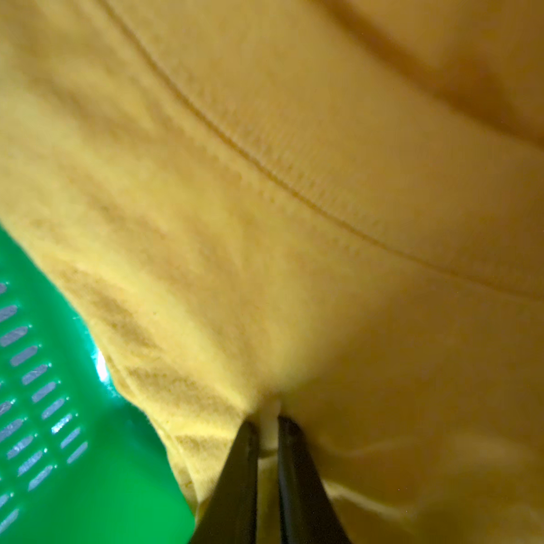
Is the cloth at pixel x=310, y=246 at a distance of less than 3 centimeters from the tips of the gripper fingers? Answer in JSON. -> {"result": false}
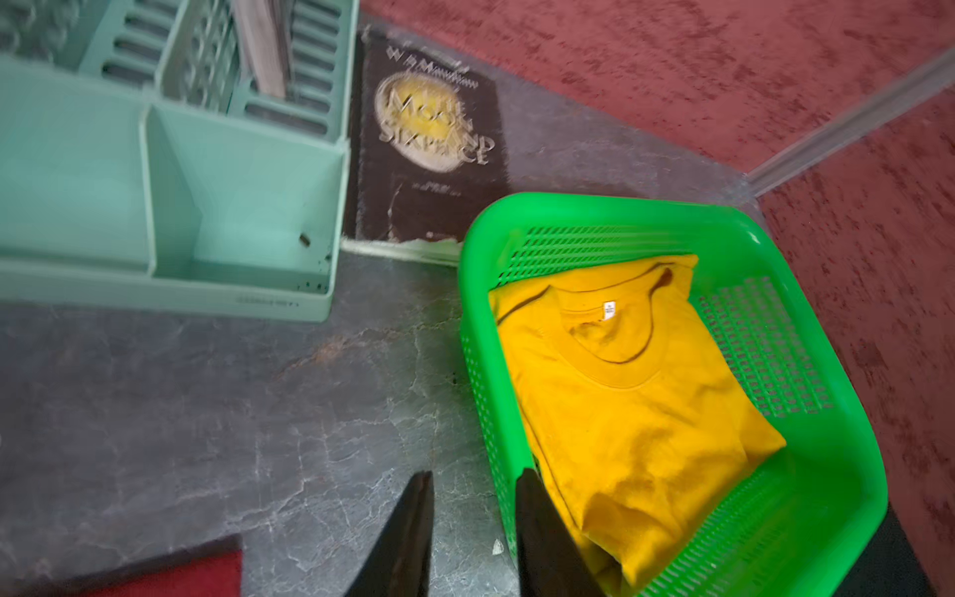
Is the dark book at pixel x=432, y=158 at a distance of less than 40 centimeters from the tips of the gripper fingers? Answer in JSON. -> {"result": true}
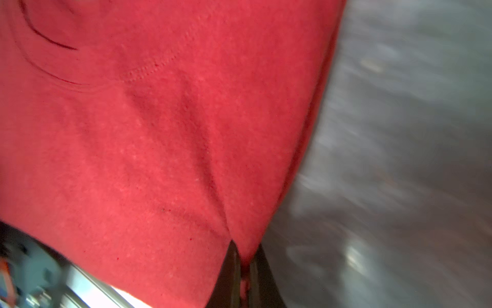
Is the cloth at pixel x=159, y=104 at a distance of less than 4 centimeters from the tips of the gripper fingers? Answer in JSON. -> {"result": false}
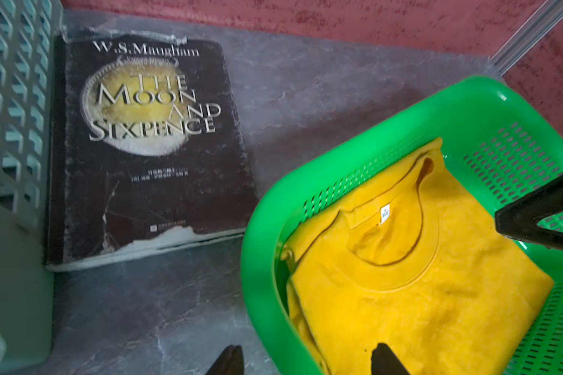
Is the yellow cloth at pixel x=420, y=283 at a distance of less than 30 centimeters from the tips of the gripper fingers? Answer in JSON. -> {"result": true}
